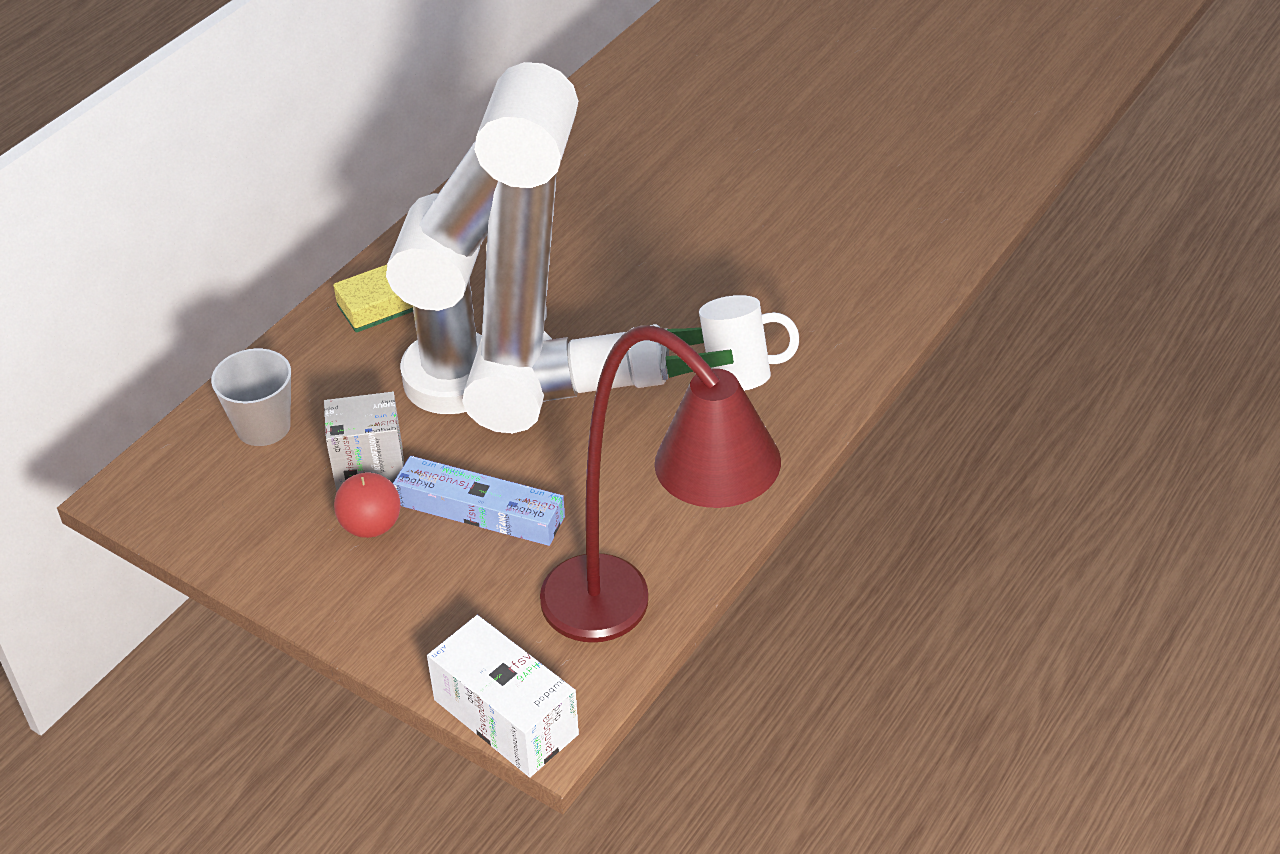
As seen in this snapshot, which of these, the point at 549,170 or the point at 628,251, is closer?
the point at 549,170

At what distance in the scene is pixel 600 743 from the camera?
1699 millimetres

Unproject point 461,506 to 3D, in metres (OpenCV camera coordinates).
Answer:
(-0.188, 0.084, 1.879)

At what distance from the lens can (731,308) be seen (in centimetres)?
191.5

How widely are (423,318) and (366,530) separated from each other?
0.249 m

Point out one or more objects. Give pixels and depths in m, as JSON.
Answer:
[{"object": "box", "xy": [503, 695], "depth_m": 1.650}]

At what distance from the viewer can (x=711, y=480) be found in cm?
148.0

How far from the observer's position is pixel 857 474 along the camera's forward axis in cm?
275.8

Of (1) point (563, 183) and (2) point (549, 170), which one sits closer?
(2) point (549, 170)

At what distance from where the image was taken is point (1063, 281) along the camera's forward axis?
3.068 metres

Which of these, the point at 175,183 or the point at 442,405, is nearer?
the point at 442,405

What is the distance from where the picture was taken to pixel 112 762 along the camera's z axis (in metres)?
2.409

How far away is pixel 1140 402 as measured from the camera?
9.379 feet

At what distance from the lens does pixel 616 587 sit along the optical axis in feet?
5.937

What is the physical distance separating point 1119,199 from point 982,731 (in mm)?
1219

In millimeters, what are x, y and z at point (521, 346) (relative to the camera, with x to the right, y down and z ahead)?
(-126, -86, 1898)

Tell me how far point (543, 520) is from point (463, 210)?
13.00 inches

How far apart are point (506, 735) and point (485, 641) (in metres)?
0.094
